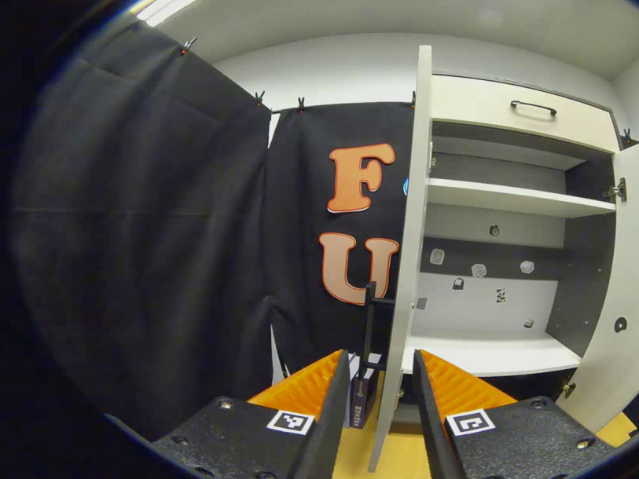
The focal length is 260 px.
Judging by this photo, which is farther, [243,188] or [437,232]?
[243,188]

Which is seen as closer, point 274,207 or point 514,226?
point 514,226

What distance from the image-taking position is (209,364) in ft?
1.056

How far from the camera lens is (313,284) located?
1.340 ft

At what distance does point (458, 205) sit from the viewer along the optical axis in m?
0.247

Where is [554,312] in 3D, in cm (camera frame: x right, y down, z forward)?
(29.0, 11.7, 20.4)

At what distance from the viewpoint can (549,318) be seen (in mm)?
213

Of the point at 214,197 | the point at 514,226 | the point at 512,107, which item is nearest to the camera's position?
the point at 512,107

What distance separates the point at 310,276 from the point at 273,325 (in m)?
0.129

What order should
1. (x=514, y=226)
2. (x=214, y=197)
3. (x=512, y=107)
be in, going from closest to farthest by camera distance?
(x=512, y=107)
(x=514, y=226)
(x=214, y=197)

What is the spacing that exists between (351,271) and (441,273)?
0.151m

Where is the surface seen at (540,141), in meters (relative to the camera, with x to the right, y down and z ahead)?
(0.193, -0.103, 0.144)

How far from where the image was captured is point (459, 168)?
249mm

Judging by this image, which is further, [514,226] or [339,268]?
[339,268]

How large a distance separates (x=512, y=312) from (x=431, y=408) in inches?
10.16

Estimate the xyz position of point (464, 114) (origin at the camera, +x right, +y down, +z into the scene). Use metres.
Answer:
(0.115, -0.122, 0.160)

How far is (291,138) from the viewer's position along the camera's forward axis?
425mm

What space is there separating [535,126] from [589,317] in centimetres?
23.3

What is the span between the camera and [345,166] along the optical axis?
1.282 ft

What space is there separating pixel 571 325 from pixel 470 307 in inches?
5.43

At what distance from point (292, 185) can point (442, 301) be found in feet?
1.016

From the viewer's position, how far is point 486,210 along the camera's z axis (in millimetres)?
241

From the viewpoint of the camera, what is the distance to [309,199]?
41.1 centimetres
